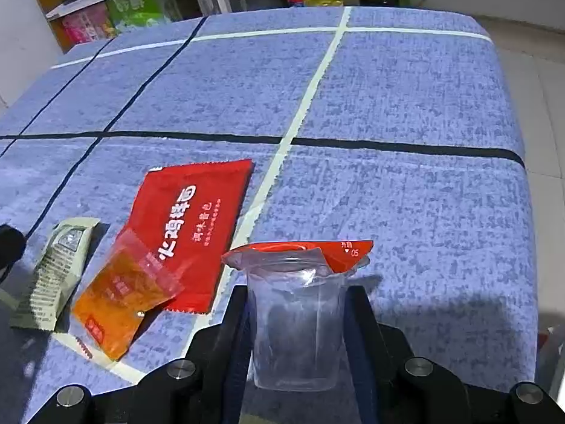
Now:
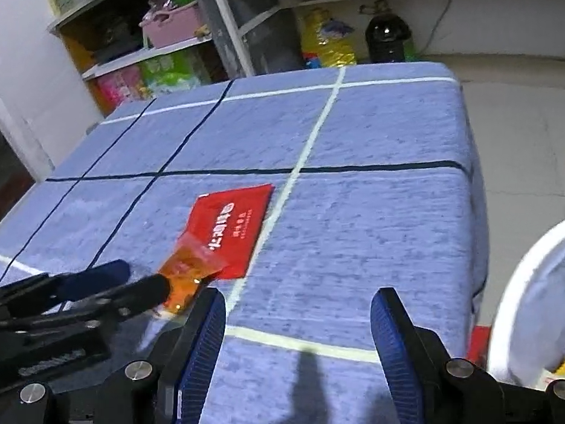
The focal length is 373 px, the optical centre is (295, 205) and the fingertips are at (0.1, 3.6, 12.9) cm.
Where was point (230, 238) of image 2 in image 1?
[189, 243]
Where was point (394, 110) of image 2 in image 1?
[421, 69]
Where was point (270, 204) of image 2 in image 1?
[248, 191]
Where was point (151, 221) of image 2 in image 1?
[86, 203]
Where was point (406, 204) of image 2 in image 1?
[453, 212]
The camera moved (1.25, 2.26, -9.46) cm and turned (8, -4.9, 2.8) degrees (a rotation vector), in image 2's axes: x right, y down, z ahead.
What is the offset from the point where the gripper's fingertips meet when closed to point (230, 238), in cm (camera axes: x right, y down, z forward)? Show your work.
In image 1: (189, 243)
Lens distortion: small
Corrected for the turn = (189, 243) rotated by (-8, 4.9, -2.8) degrees = (224, 300)
Parallax in y = 300 - 238 = 62 px
Pixels from centre = 300 - 205 = 95 px
Depth = (focal length * move down - pixels from centre * move ahead) / parallax = (373 * 2.26 - 95 * (-9.46)) / 62 = (842.98 - (-898.7)) / 62 = 1741.68 / 62 = 28.1 cm
Right of the camera = (x - centre x) * depth / focal length = (230 - 295) * 28.1 / 373 = -4.9 cm
Down from the camera = (y - centre y) * depth / focal length = (238 - 205) * 28.1 / 373 = 2.5 cm
Offset = (right, down, depth) - fingertips = (-4.9, 2.5, 28.1) - (0.1, 3.6, 12.9) = (-5.0, -1.1, 15.2) cm
Would closing now pinch that exact spot? no
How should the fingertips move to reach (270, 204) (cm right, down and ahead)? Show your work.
In image 1: (248, 191)
Lens distortion: small
Corrected for the turn = (248, 191) rotated by (-8, 4.9, -2.8) degrees = (281, 245)
Parallax in y = 245 - 204 = 41 px
Pixels from centre = 245 - 205 = 40 px
Depth = (focal length * move down - pixels from centre * move ahead) / parallax = (373 * 2.26 - 40 * (-9.46)) / 41 = (842.98 - (-378.4)) / 41 = 1221.38 / 41 = 29.8 cm
Right of the camera = (x - centre x) * depth / focal length = (270 - 295) * 29.8 / 373 = -2.0 cm
Down from the camera = (y - centre y) * depth / focal length = (204 - 205) * 29.8 / 373 = -0.1 cm
Offset = (right, down, depth) - fingertips = (-2.0, -0.1, 29.8) - (0.1, 3.6, 12.9) = (-2.1, -3.7, 16.9) cm
Would closing now pinch that exact spot? no
